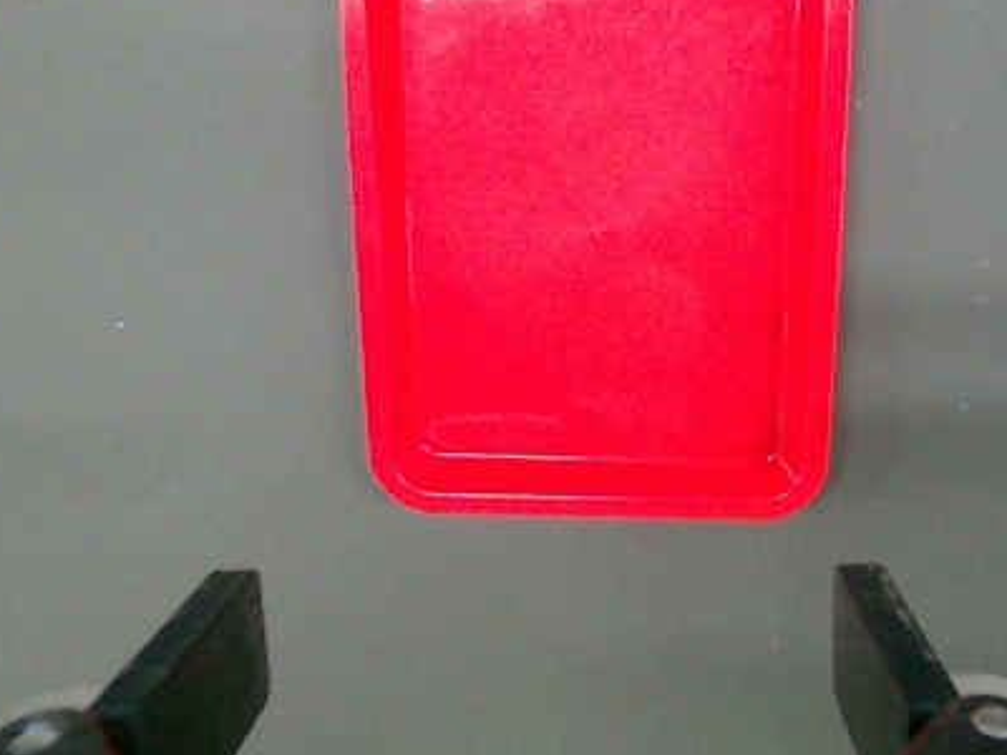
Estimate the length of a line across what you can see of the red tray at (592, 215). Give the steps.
Physical size ~ 26.8 cm
Opposite edges: (353, 217), (844, 217)
Apparent size = 844 - 353 = 491 px
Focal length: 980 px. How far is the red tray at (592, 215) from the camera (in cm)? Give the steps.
Distance from the camera = focal length * physical size / apparent size = 980 * 26.8 / 491 = 53.5 cm
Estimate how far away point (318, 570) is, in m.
0.611
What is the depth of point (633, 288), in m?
0.560
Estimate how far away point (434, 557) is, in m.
0.605
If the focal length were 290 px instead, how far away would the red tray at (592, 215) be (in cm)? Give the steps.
Distance from the camera = focal length * physical size / apparent size = 290 * 26.8 / 491 = 15.8 cm
